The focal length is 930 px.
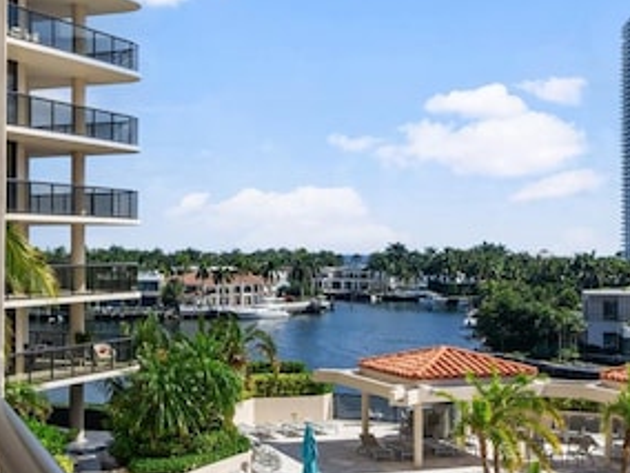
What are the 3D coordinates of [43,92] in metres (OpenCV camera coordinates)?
(-5.91, -3.13, 19.96)

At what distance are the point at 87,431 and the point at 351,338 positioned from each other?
53755mm

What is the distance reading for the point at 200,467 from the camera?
1591cm

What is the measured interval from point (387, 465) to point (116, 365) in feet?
18.8

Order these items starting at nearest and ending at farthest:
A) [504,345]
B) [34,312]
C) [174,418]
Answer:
[174,418] < [34,312] < [504,345]

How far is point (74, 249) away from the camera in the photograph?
18.7 m

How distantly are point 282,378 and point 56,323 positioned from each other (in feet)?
19.2

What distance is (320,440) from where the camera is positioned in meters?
20.5

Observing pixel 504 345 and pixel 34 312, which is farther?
pixel 504 345

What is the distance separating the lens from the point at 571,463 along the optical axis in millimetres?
18774

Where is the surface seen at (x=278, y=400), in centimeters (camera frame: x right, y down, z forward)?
(-88, 392, 2208)

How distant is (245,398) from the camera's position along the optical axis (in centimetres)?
2139

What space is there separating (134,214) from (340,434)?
6.89 metres

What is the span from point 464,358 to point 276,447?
14.2 feet

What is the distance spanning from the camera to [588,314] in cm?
4607

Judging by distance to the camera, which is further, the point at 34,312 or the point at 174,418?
the point at 34,312

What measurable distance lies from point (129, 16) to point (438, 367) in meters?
10.2

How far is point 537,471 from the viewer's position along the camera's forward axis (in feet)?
36.0

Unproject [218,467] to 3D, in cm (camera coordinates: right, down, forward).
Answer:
(-171, 408, 1632)

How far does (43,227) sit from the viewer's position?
1845cm

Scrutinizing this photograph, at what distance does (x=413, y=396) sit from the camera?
17606mm

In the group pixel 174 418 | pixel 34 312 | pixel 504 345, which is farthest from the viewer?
pixel 504 345

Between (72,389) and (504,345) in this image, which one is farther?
(504,345)
